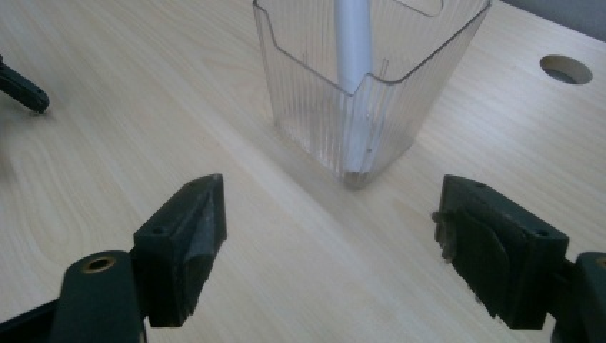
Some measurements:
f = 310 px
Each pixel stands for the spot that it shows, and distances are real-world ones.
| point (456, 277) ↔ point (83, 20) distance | 46.8 cm. |
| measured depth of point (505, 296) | 7.1 cm. |
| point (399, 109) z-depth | 16.8 cm. |
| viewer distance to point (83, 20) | 36.7 cm. |
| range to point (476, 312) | 19.0 cm. |
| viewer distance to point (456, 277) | 20.1 cm. |
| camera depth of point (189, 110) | 28.3 cm. |
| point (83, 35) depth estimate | 35.1 cm. |
